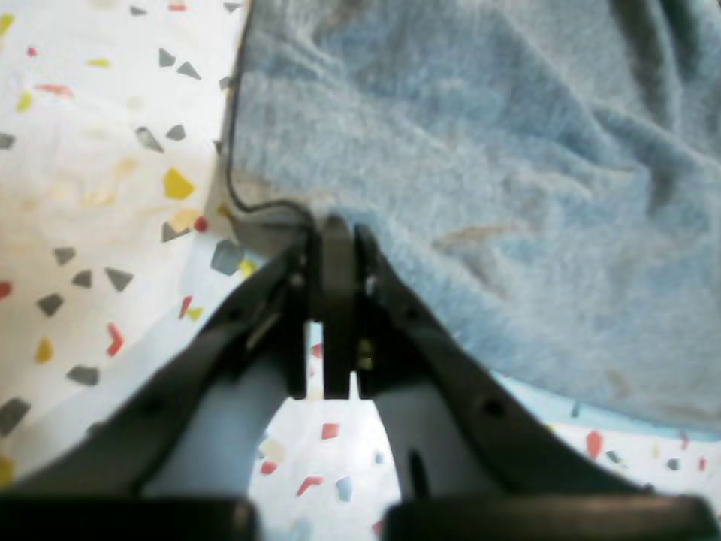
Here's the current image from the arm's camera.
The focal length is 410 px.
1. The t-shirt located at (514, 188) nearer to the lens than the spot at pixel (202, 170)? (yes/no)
No
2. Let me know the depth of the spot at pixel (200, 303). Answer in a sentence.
It's roughly 16 centimeters from the lens.
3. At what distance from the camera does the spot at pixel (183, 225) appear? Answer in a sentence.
It's about 16 centimeters away.
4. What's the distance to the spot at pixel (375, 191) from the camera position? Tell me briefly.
Maybe 18 centimeters.
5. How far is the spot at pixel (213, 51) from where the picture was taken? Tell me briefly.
Looks like 18 centimeters.
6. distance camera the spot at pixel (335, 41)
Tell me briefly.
Roughly 18 centimeters.
